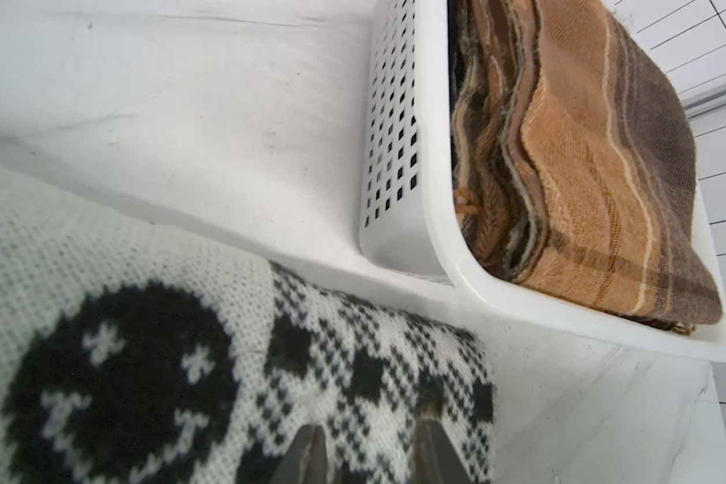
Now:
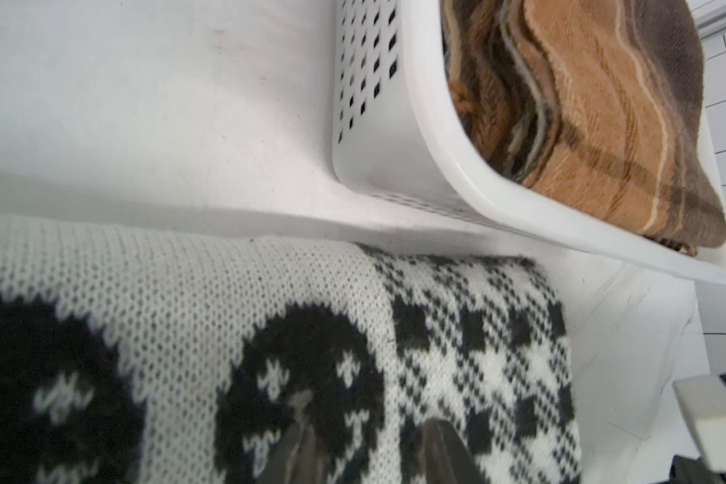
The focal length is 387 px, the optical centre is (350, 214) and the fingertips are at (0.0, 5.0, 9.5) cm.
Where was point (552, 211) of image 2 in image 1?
[540, 303]
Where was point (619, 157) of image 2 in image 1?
[604, 253]
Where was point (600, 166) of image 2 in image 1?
[586, 262]
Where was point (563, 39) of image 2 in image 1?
[556, 150]
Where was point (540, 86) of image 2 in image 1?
[532, 200]
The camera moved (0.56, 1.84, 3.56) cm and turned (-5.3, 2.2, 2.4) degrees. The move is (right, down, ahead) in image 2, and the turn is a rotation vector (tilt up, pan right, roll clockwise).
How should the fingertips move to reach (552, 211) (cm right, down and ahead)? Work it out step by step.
Same point in image 1: (540, 303)
Lens distortion: small, but non-square pixels can throw off triangulation
Depth by eye: about 13.4 cm
Right of the camera = (x - centre x) * depth / focal length = (552 - 350) * 13.4 / 387 = 7.0 cm
Down from the camera = (y - centre y) * depth / focal length = (211 - 214) * 13.4 / 387 = -0.1 cm
Offset = (right, down, depth) - fingertips = (7.0, -0.1, 13.4) - (0.0, 5.0, 9.5) = (7.0, -5.1, 3.9) cm
Between the fingers? no
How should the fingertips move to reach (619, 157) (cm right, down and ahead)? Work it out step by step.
Same point in image 1: (604, 253)
Lens distortion: small, but non-square pixels can throw off triangulation
Depth by eye: about 17.2 cm
Right of the camera = (x - centre x) * depth / focal length = (619 - 350) * 17.2 / 387 = 12.0 cm
Down from the camera = (y - centre y) * depth / focal length = (157 - 214) * 17.2 / 387 = -2.5 cm
Offset = (right, down, depth) - fingertips = (12.0, -2.5, 17.2) - (0.0, 5.0, 9.5) = (12.0, -7.5, 7.7) cm
Between the fingers? no
